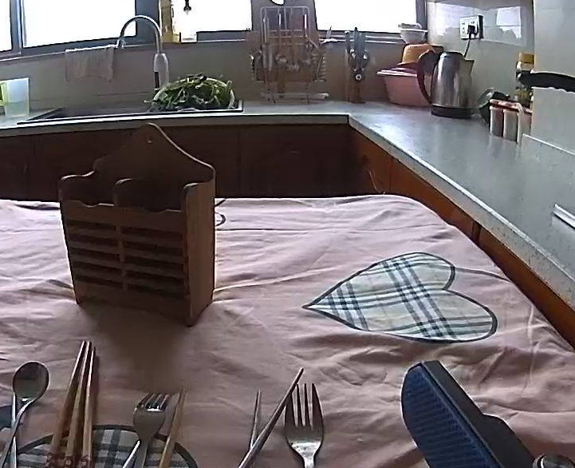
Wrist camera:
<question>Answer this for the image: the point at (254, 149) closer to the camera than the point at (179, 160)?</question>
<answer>No</answer>
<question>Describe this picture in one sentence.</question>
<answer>A wooden utensil holder stands on a cloth-covered table with loose cutlery and chopsticks in front of it, in a kitchen with a sink and counter behind.</answer>
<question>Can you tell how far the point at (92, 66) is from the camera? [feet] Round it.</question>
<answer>Maybe 6 ft.</answer>
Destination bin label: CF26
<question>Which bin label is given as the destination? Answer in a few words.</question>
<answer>Bin CF26</answer>
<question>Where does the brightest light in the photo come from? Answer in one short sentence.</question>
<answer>It comes from the windows at the back.</answer>
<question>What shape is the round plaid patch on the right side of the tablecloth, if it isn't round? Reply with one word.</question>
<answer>Heart</answer>
